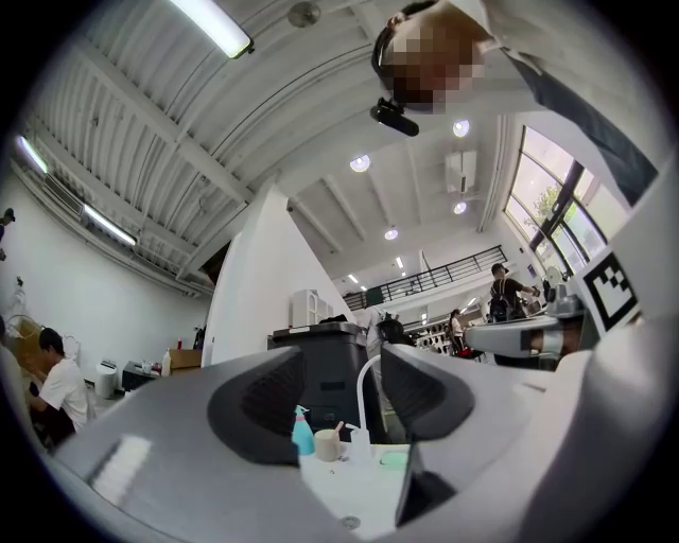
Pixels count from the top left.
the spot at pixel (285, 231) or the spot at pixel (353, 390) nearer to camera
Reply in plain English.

The spot at pixel (353, 390) is the nearer one.

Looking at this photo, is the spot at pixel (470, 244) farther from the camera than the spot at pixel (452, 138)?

yes

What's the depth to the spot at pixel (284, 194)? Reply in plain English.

1.52 m.

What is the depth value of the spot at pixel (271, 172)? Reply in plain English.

That's 1.54 m.

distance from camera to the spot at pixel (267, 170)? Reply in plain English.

Roughly 1.51 m from the viewpoint.

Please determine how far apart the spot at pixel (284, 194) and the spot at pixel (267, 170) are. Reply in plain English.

Looks like 0.40 m.

